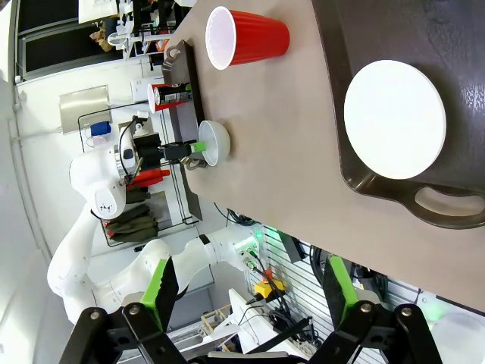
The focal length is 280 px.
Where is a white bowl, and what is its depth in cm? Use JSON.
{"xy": [213, 133], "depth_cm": 62.3}
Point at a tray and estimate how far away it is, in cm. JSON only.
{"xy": [436, 36], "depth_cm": 19.4}
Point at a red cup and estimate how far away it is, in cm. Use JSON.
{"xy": [239, 37], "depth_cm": 32.7}
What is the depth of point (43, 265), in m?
3.452
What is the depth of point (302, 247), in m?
0.772
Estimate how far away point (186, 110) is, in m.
0.864
